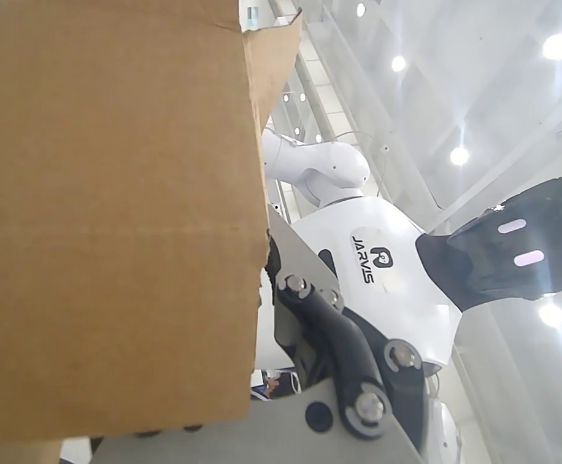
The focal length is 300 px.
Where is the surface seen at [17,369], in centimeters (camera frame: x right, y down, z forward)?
(-5.0, 2.6, 5.1)

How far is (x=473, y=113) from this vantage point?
4021 mm

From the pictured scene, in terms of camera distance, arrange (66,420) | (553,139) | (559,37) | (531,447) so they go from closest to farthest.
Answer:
1. (66,420)
2. (559,37)
3. (553,139)
4. (531,447)

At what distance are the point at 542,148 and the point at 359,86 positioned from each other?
3104 mm

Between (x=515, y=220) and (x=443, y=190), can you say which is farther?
(x=443, y=190)

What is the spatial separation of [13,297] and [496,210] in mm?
596

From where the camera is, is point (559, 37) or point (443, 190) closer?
point (559, 37)

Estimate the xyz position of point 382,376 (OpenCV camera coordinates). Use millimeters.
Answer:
(25, 35, 75)

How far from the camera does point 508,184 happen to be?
3.934 meters

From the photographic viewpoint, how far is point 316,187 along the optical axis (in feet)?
2.046

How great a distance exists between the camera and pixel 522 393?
4010 millimetres

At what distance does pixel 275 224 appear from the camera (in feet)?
0.388

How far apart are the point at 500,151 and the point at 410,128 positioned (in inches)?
56.97

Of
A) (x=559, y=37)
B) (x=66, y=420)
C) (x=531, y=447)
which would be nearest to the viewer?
(x=66, y=420)

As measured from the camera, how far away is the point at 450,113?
4.220 meters

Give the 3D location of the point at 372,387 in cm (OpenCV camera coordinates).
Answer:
(2.0, 3.3, 6.6)

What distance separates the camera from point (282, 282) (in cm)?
9.4

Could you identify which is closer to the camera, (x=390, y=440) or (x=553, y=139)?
(x=390, y=440)

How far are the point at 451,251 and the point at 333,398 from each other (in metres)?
0.535

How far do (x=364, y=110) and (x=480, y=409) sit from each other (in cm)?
527.2

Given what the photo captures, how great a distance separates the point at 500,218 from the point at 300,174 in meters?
0.352

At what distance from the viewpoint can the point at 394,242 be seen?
0.459 meters

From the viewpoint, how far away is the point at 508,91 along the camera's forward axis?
11.628ft
